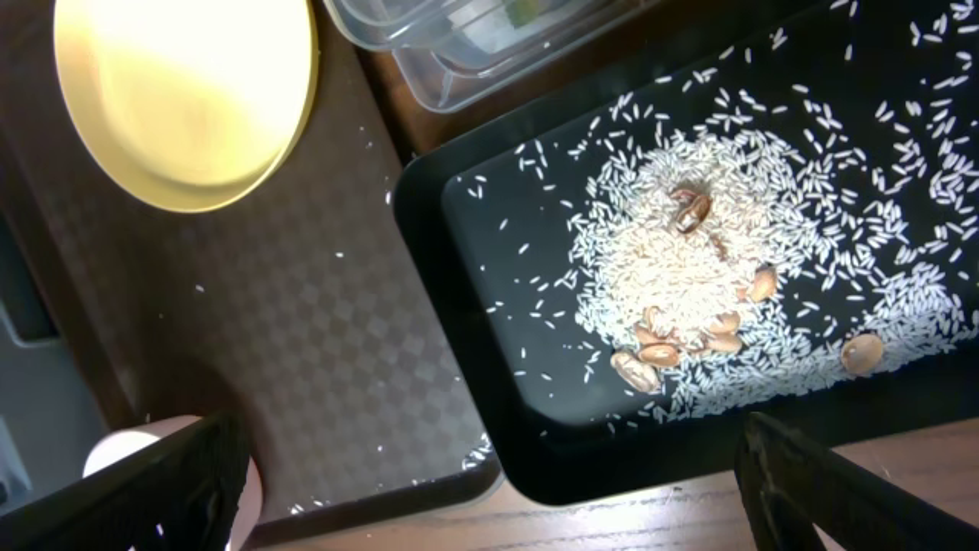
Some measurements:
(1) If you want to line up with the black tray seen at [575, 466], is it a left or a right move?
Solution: right
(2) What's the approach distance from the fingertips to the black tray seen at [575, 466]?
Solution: approximately 5.2 inches
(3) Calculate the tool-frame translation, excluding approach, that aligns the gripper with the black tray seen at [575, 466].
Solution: right by 1.9 inches and down by 5.5 inches
